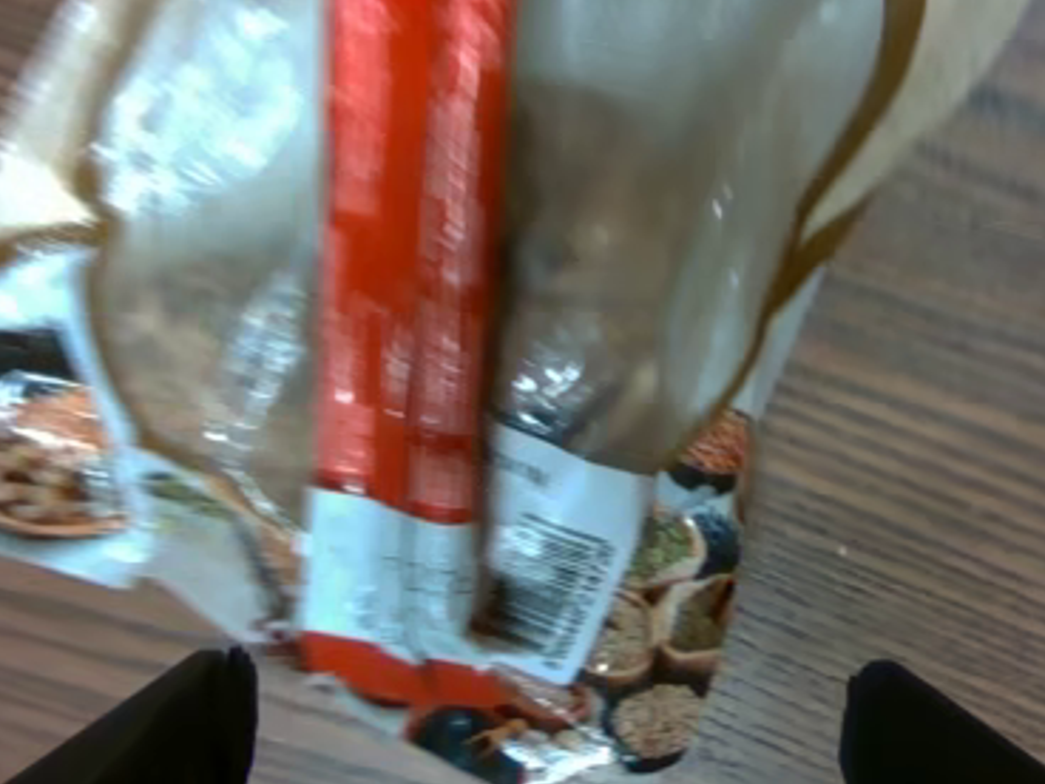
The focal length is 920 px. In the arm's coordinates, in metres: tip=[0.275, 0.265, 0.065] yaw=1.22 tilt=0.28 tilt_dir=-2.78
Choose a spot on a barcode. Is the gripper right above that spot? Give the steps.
Barcode: pixel (552, 563)
Where the gripper would land: (606, 543)
Offset right in the image ≈ -0.008 m
Offset up in the image ≈ -0.004 m
Image right, in the arm's axes = (cos(yaw), sin(yaw)) = (cos(1.22), sin(1.22)) = (0.344, 0.939)
Image up, in the arm's axes = (-sin(yaw), cos(yaw)) = (-0.939, 0.344)
Move = offset right × image right + offset up × image up = -0.008 × (0.344, 0.939) + (-0.004) × (-0.939, 0.344) = (0.001, -0.009) m
New position = tip + move = (0.275, 0.265) + (0.001, -0.009) = (0.276, 0.256) m
Distance to move = √(0.001² + (-0.009)²) = 0.009 m
Lined up (within 0.02 m)? 0.009 < 0.02, so yes
